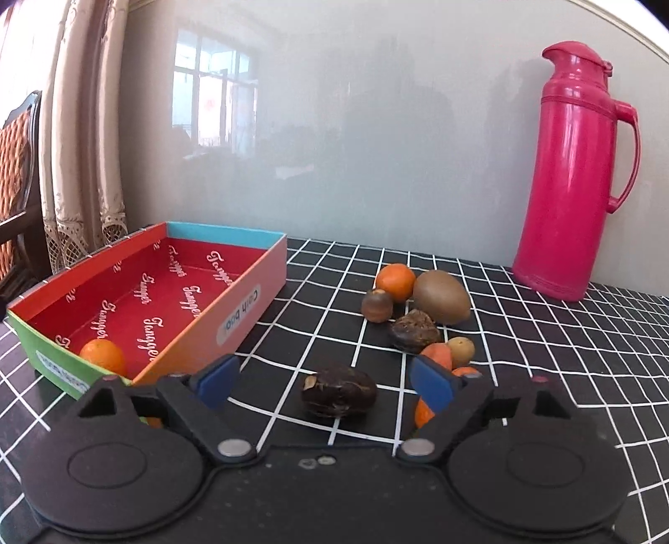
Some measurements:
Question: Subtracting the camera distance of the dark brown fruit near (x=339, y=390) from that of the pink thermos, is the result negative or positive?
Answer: Positive.

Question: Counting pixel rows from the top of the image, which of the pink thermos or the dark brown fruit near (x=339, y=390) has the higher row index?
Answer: The dark brown fruit.

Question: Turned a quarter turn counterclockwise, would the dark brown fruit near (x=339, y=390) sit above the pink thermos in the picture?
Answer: No.

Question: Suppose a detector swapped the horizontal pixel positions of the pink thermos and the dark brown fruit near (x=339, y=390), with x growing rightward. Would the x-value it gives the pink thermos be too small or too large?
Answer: Too small.

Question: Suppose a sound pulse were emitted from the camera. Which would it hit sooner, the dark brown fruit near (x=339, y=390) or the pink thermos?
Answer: The dark brown fruit.

